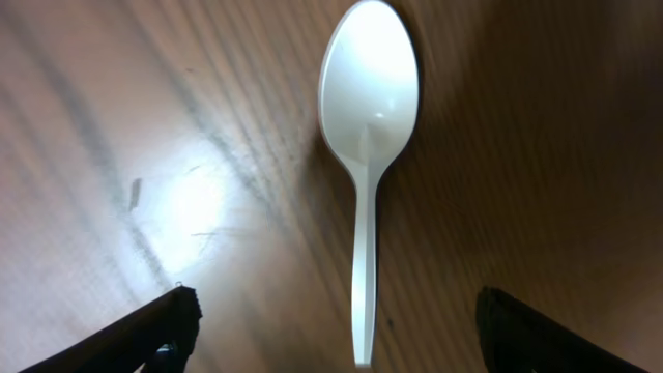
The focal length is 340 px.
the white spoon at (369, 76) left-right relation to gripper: right
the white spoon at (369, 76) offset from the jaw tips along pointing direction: 6.3 centimetres
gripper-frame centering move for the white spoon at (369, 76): right 1.4 centimetres and up 5.4 centimetres
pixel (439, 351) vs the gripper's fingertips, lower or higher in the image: lower
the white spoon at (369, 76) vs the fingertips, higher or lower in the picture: higher
